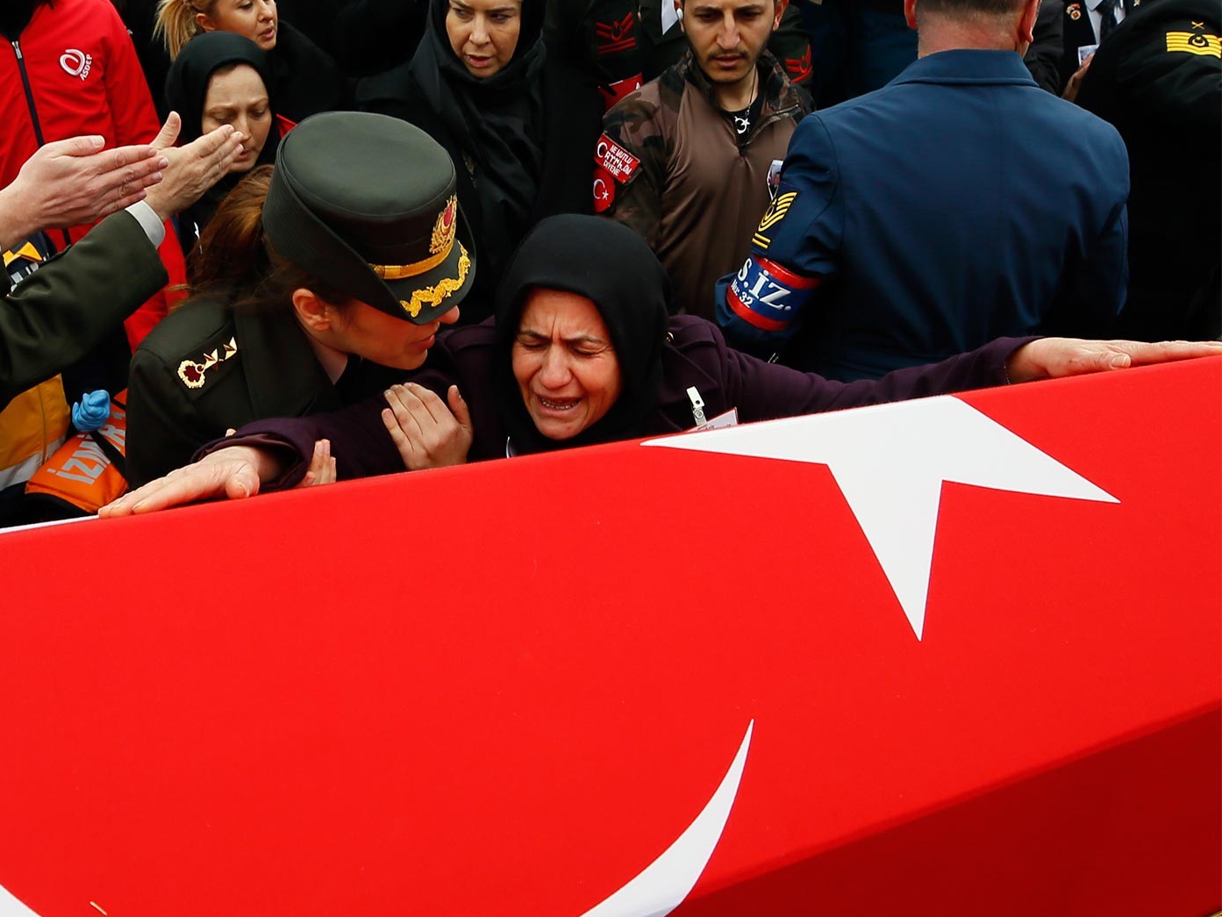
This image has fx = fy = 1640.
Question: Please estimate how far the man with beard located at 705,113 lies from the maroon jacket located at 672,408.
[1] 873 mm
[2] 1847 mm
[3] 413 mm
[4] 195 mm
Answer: 1

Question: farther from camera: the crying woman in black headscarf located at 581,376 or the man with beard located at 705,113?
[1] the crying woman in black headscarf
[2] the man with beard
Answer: 2

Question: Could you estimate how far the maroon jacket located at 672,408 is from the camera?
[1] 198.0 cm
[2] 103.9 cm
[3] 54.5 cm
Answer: 1

